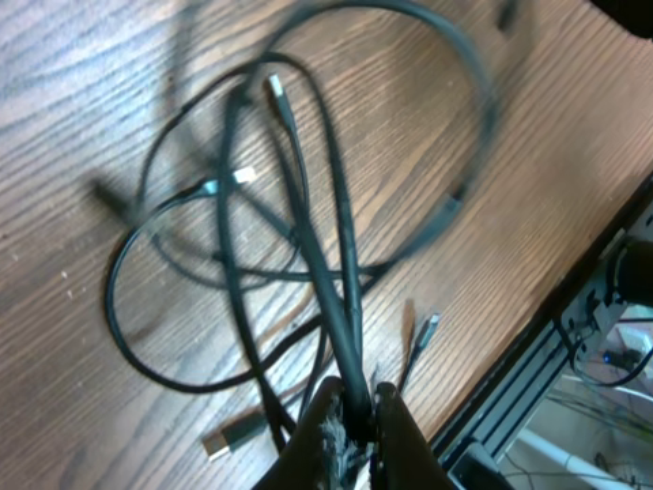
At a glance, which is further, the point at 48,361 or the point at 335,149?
the point at 335,149

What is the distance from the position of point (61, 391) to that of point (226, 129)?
6.79 inches

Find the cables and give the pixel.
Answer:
[325, 259]

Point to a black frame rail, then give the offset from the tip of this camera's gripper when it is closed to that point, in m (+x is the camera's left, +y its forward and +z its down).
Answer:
(606,272), offset (-0.260, 0.304, -0.007)

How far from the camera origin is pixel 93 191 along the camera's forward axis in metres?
0.248

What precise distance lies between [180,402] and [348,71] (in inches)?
9.43

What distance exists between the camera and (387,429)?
0.069 meters

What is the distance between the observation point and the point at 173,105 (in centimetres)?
25.8

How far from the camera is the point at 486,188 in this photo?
1.186 feet

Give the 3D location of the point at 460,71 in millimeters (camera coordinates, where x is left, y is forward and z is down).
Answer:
(-105, 336, -136)

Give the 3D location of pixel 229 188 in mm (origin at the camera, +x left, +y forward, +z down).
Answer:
(58, 277, -34)

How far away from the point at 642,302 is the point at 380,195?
10.37 inches

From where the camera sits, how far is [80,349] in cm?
25.5

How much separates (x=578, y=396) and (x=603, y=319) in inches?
44.41

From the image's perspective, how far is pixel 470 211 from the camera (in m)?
0.357

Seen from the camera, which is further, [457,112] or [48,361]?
[457,112]

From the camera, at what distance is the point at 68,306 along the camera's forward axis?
0.251 m

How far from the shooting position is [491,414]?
0.370 metres

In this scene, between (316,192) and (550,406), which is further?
(550,406)
